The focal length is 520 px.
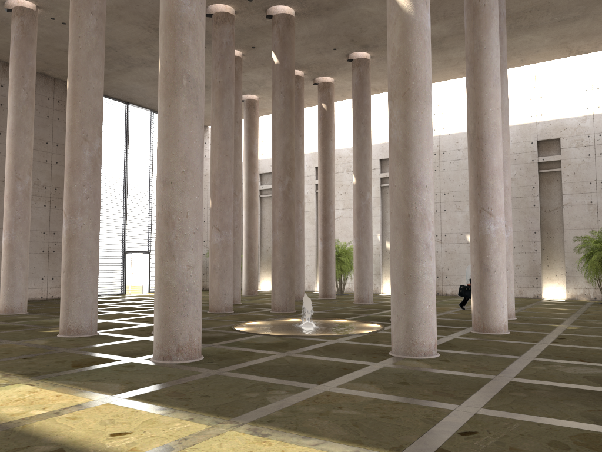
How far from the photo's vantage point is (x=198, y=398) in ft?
20.6

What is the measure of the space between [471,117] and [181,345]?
28.2 ft

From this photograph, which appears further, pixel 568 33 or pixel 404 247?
pixel 568 33

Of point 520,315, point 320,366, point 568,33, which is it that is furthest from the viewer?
point 568,33

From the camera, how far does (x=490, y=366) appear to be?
817cm

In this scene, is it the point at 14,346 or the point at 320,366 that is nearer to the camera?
the point at 320,366

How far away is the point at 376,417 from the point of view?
5.48 meters

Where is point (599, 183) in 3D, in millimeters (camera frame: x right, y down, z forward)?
(13157, -1876, 22945)

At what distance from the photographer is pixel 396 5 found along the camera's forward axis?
950 centimetres

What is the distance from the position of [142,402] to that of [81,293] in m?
6.42

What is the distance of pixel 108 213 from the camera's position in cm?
2752

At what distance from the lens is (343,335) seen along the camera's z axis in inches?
461

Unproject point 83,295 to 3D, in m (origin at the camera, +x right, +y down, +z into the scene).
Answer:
(-4.88, 1.55, 11.71)

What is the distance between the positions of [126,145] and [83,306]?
18.6 m

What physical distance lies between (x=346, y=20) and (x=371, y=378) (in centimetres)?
1522

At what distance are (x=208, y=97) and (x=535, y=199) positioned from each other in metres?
17.2

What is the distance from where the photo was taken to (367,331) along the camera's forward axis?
41.0ft

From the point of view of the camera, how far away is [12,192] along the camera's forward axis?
1714 cm

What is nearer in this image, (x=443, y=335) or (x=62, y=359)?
(x=62, y=359)

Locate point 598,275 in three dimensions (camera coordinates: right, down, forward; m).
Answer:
(12.18, 2.04, 21.36)

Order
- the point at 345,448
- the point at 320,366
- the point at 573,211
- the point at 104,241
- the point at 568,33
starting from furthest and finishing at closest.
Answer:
the point at 104,241 > the point at 573,211 > the point at 568,33 > the point at 320,366 > the point at 345,448

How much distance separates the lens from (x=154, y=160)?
99.6ft

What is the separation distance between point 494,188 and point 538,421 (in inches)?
306
